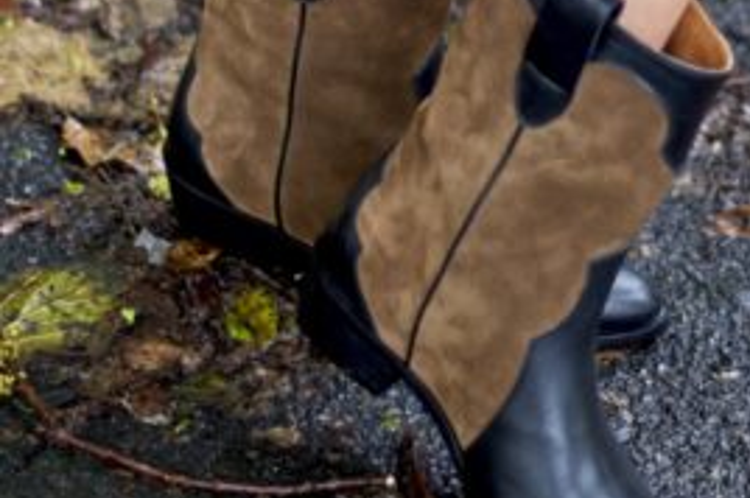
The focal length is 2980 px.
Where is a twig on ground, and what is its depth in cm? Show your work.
Position in the image: (174, 477)
Edge pixels: (12, 393), (390, 485)
Span in the image = sqrt((390 - 12)**2 + (485 - 393)**2) = 389 px
Real span ~ 20.0 cm
Depth = focal length * real span / span in the image = 2980 * 20.0 / 389 = 153.2 cm
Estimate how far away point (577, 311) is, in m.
1.452
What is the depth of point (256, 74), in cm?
158.3
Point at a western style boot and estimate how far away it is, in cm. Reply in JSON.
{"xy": [533, 278], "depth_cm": 144.6}
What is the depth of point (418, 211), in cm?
147.8
